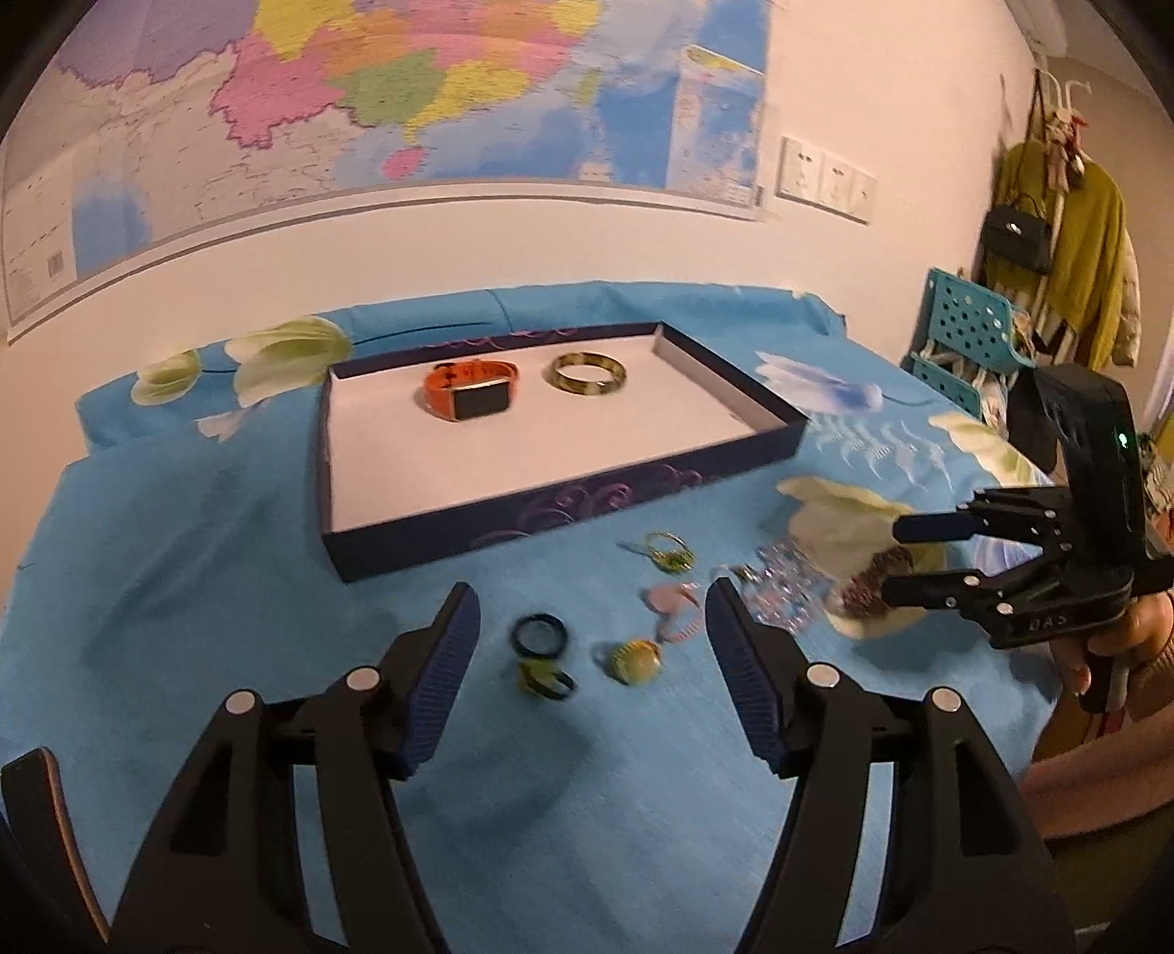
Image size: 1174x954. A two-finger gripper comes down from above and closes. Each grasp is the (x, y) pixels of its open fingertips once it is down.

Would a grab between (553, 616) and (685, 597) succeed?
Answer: No

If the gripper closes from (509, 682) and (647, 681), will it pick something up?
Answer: No

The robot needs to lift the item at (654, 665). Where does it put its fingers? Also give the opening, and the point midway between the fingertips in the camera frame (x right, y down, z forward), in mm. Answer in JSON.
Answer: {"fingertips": [[580, 652], [690, 663]], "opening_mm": 45, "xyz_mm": [18, 73, 167]}

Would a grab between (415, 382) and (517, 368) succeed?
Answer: No

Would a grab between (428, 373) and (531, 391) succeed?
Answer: No

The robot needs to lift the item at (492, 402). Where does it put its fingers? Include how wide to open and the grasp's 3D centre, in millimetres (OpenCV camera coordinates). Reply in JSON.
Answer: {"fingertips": [[412, 396], [529, 389]], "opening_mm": 86, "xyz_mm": [-86, -57, 312]}

